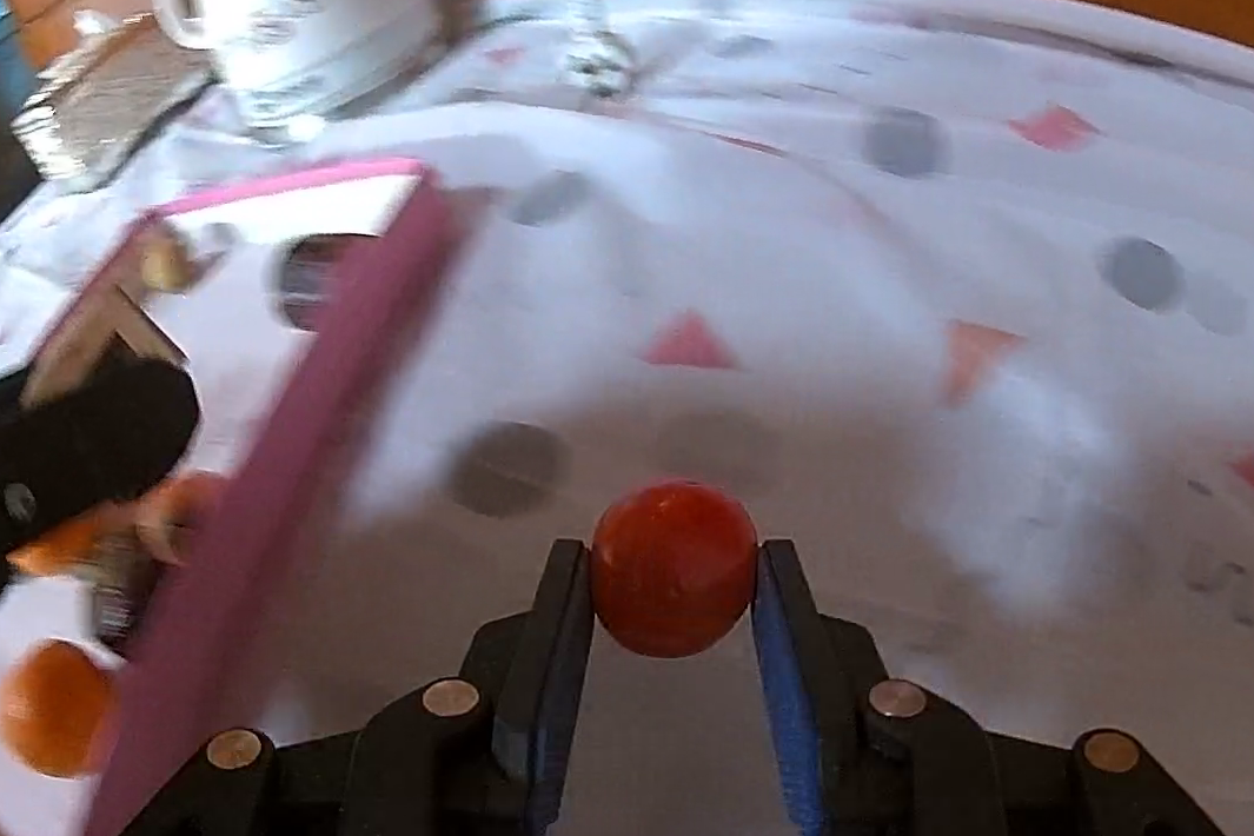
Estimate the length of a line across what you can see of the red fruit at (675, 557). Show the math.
Actual size ≈ 3.0 cm
Endpoints: (675, 479), (675, 658)
Size in pixels = 658 − 479 = 179 px
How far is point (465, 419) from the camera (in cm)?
20.1
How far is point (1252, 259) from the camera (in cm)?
19.9
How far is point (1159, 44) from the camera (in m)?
0.281
